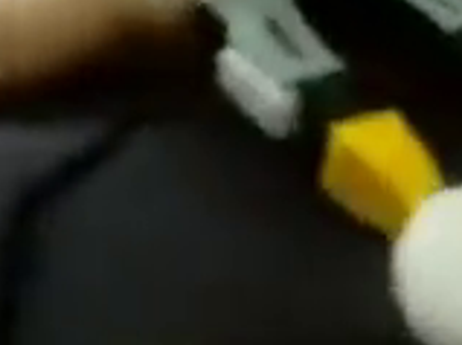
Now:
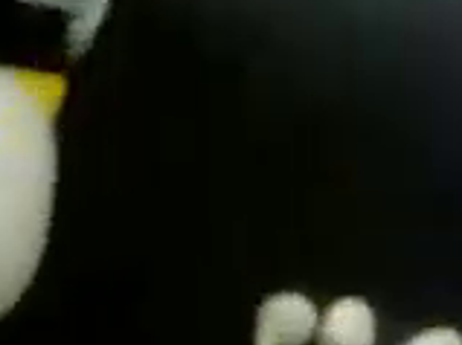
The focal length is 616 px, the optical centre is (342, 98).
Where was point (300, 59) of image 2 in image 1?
out of view
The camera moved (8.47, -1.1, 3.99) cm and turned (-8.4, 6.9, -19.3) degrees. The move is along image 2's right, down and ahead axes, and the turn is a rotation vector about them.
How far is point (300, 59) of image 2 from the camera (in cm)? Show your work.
Match in image 1: out of view, so can't triangulate
Depth ~ 27.1 cm
